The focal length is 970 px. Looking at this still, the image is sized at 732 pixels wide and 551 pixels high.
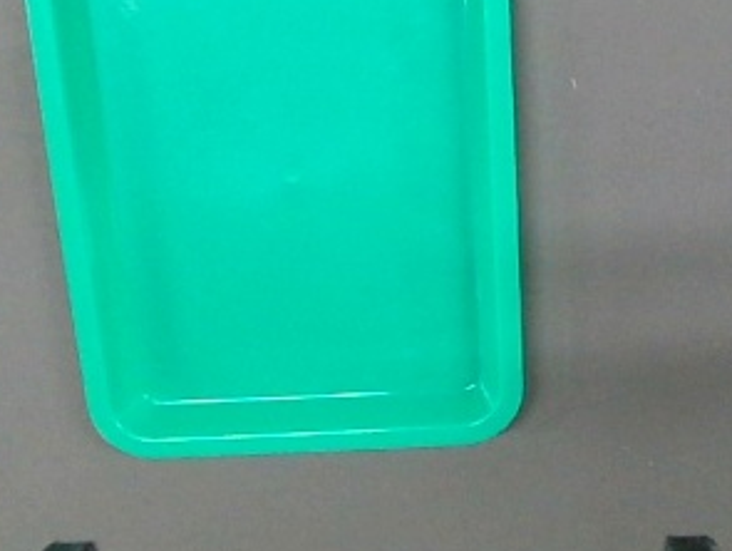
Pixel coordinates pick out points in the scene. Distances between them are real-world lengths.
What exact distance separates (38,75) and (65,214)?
3.12 inches

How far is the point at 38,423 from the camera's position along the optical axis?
63.7cm

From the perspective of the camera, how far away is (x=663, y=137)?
552 mm

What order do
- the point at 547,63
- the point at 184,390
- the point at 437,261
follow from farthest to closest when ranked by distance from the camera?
the point at 184,390, the point at 437,261, the point at 547,63

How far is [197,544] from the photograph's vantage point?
2.141 feet

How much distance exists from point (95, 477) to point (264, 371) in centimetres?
13.7

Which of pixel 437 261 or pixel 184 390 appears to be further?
pixel 184 390

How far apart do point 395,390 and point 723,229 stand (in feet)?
0.736

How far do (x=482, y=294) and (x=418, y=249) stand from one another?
0.047 m

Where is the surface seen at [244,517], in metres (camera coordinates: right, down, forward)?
(-0.078, 0.158, 0.644)

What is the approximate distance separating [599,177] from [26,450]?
15.89 inches

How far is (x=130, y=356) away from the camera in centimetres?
60.7

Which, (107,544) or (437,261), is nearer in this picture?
(437,261)

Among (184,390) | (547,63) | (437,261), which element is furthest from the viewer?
(184,390)

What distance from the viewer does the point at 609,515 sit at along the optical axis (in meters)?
0.622

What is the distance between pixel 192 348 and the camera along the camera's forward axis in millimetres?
612

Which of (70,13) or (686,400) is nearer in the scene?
(70,13)

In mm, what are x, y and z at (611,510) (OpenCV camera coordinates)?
(161, 153, 621)

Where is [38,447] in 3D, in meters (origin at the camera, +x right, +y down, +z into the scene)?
(-0.209, 0.111, 0.642)

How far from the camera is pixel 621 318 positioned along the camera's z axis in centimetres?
58.5

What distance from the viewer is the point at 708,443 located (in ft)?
1.977

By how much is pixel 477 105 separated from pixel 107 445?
0.322 meters

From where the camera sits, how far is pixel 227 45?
558 mm
